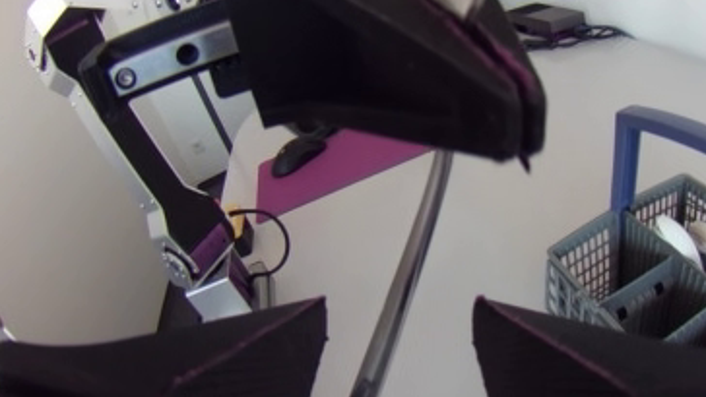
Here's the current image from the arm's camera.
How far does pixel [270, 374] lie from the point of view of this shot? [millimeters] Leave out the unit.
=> 84
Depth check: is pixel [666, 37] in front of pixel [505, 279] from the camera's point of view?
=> No
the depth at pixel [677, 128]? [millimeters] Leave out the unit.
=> 194
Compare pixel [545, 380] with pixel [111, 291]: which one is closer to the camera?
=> pixel [545, 380]
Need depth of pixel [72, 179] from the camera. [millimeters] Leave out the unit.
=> 1657
